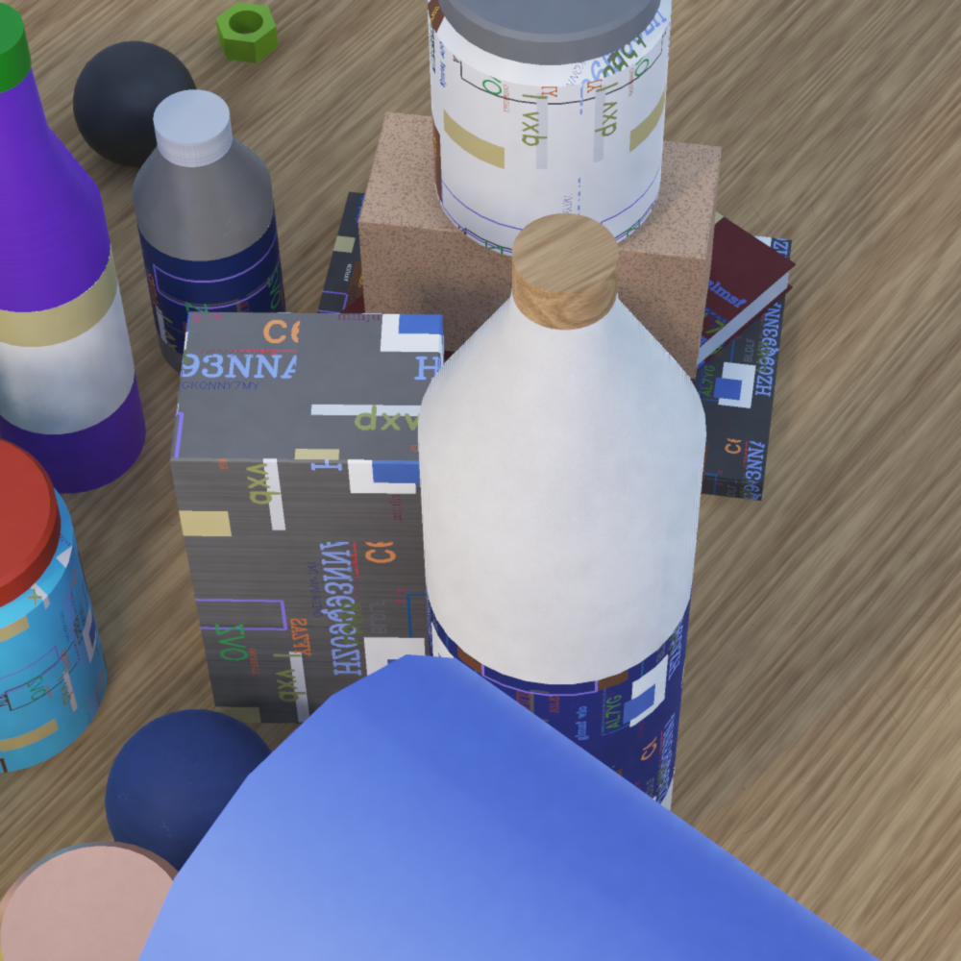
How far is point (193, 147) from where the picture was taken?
3.216 feet

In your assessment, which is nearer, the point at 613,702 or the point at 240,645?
the point at 613,702

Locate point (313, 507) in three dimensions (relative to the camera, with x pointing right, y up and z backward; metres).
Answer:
(-0.057, -0.009, -0.859)

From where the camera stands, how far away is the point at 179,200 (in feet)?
3.273

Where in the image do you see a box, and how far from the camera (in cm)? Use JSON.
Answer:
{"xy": [303, 500], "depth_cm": 85.5}

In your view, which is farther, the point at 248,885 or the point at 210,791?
the point at 210,791

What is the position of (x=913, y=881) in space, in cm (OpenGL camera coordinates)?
(16.0, -14.9, -92.9)

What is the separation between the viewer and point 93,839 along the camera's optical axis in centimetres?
94.4

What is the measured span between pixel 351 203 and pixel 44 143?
0.766 feet

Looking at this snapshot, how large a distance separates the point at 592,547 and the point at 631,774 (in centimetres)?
14.5

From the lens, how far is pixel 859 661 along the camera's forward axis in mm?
987

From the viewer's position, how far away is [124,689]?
0.984 meters

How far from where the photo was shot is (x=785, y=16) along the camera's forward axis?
120.9 centimetres

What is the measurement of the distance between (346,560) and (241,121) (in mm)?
354

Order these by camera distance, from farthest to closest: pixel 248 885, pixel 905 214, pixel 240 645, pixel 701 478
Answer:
pixel 905 214 > pixel 240 645 > pixel 701 478 > pixel 248 885

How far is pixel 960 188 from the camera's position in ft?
3.738

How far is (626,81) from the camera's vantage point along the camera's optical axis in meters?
0.907

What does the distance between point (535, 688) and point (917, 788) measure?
0.216 m
